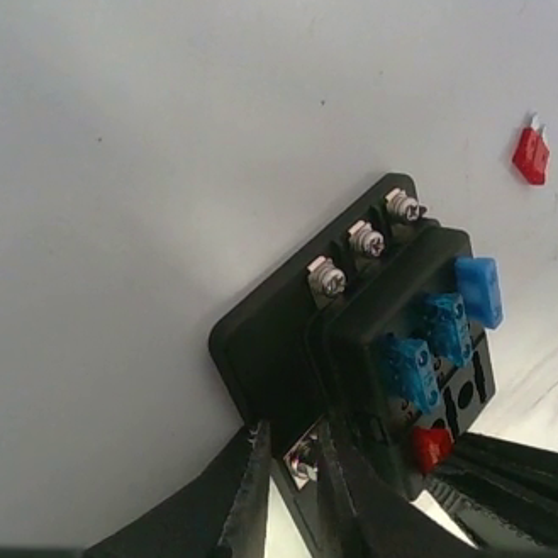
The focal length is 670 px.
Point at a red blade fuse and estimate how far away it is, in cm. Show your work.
Location: (531, 156)
Edge pixels: (527, 180), (537, 116)
Apparent size = √((537 − 527)² + (180 − 116)²) = 65 px
True size ≈ 2.1 cm
Depth = focal length × true size / apparent size = 670 × 2.1 / 65 = 21.6 cm
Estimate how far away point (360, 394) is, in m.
0.154
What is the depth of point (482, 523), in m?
0.156
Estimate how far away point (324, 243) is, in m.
0.151
